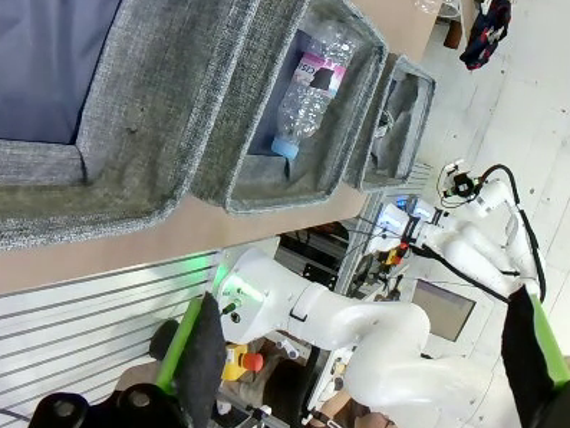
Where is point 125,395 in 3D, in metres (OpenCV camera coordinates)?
(-0.036, 0.040, 0.107)

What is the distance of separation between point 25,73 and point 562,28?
3786 mm

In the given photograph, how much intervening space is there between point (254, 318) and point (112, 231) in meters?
0.720

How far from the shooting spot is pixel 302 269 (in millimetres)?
2178

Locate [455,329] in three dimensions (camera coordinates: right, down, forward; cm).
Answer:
(93.9, 65.8, 275.2)

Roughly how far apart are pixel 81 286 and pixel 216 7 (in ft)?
1.509

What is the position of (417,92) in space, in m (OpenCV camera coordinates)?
(0.248, -0.228, 0.942)

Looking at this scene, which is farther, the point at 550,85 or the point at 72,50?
the point at 550,85

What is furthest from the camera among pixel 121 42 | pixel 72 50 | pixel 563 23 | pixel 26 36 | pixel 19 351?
pixel 563 23

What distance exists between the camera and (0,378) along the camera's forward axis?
0.564 metres

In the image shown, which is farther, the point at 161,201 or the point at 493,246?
the point at 493,246

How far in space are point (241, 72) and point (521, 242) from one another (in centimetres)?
184.1

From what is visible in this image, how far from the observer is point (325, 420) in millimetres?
2211

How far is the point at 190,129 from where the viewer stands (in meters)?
0.353

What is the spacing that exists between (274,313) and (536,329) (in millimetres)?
894

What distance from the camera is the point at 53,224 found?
27.3cm

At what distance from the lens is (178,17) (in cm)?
35.5

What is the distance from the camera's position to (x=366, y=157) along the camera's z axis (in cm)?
74.4

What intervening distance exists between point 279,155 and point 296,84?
0.331ft

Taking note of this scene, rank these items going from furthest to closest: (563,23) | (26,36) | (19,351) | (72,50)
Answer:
(563,23) → (19,351) → (72,50) → (26,36)

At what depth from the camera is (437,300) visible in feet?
9.143

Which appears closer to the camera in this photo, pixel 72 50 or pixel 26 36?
pixel 26 36

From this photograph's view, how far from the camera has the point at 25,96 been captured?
299 mm
